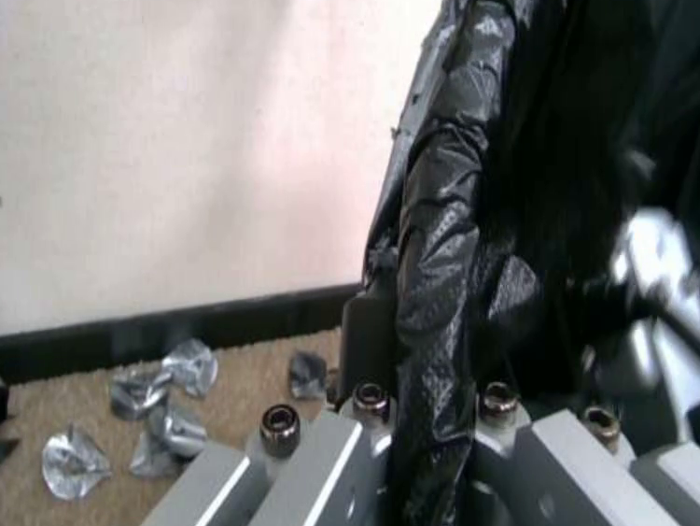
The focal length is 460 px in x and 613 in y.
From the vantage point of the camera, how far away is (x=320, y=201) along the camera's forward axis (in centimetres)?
48.2

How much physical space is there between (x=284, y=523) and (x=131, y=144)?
0.383 meters

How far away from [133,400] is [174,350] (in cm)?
5.7

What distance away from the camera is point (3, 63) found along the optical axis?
1.103 ft

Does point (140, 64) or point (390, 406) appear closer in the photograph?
point (390, 406)

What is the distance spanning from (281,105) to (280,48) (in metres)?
0.039

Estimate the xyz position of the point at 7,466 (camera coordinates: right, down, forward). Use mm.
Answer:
(-313, 140, 421)

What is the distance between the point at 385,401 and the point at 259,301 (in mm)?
441

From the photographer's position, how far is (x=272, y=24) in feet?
1.245

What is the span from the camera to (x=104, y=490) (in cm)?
42.6

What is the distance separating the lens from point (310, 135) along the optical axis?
0.441 metres

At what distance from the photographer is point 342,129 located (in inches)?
17.58

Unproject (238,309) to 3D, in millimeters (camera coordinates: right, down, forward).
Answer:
(-126, 41, 524)

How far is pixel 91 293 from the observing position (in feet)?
1.490

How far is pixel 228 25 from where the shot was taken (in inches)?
14.58

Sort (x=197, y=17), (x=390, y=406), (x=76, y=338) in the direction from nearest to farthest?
1. (x=390, y=406)
2. (x=197, y=17)
3. (x=76, y=338)

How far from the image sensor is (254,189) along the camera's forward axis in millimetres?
453

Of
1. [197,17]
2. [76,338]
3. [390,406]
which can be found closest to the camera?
[390,406]

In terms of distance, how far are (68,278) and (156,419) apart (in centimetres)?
13.2

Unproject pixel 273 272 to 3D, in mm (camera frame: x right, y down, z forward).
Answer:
(-85, 9, 514)

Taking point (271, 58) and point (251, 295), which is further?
point (251, 295)

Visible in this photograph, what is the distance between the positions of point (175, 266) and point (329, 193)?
0.546 ft
